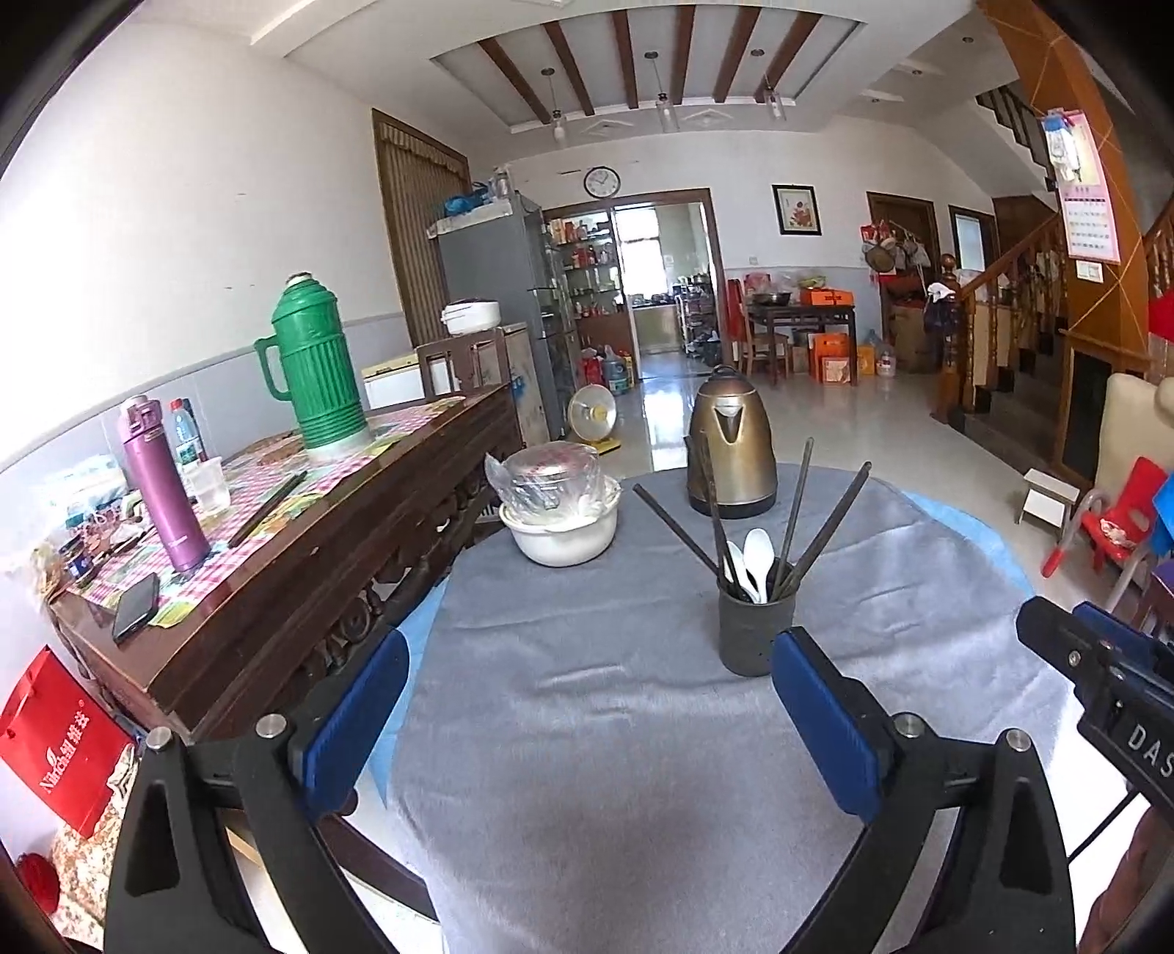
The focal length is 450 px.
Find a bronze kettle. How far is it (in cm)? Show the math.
Location: (734, 448)
Opposite edges: (730, 367), (733, 519)
Apparent size = √((733 - 730)² + (519 - 367)²) = 152 px
Actual size ≈ 23.6 cm
Distance = focal length · actual size / apparent size = 450 · 23.6 / 152 = 69.9 cm
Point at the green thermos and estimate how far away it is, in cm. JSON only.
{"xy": [316, 368], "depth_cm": 61.0}
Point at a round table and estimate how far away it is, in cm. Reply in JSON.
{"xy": [624, 734], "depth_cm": 37.1}
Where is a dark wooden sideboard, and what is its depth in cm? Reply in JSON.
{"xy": [294, 588], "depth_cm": 39.7}
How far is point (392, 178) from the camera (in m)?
2.033
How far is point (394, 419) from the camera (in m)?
0.892
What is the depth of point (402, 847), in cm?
28.1
